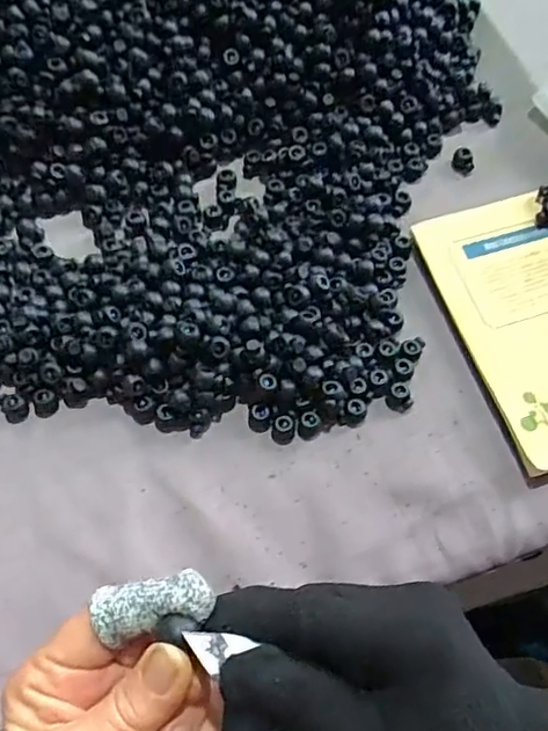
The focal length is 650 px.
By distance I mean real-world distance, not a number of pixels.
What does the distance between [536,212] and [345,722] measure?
0.422m

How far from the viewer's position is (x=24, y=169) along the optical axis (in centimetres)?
51.9

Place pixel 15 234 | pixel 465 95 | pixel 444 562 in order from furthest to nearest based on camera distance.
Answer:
1. pixel 465 95
2. pixel 15 234
3. pixel 444 562

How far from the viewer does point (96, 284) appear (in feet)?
1.522

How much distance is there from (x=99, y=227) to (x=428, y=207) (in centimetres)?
25.2

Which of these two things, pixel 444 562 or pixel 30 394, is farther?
pixel 30 394

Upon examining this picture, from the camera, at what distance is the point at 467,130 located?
568mm

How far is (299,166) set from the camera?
52.8 cm

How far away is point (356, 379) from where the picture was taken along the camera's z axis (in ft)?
1.436

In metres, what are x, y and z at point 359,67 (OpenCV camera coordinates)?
(0.068, -0.230, 0.544)

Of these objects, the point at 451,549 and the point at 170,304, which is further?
the point at 170,304

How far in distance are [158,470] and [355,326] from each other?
0.547 feet

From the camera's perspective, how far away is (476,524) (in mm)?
399

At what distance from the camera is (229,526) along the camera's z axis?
0.398 metres

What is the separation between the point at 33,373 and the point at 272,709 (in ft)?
0.992

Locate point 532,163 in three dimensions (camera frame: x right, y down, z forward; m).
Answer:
(0.207, -0.158, 0.538)

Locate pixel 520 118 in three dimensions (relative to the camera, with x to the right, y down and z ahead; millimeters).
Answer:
(203, -199, 558)

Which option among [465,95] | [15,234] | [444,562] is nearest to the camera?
[444,562]

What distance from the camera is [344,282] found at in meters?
0.465

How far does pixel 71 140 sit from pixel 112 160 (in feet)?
0.103

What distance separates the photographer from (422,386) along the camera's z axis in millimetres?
448

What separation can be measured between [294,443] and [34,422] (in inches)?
6.83
